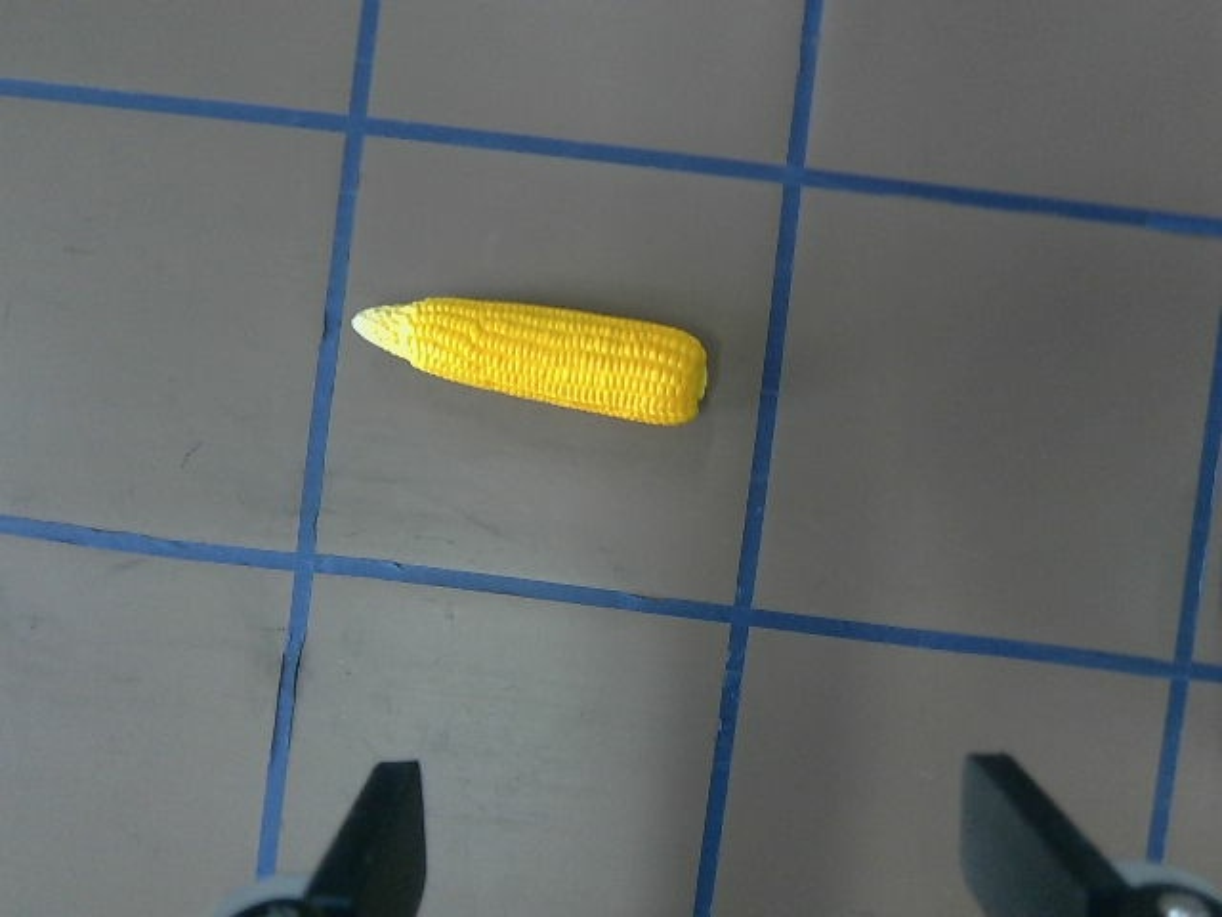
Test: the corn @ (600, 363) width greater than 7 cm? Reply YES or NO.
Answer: NO
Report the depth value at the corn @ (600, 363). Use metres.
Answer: ~0.434 m
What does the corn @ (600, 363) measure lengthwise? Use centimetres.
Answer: ~18.1 cm
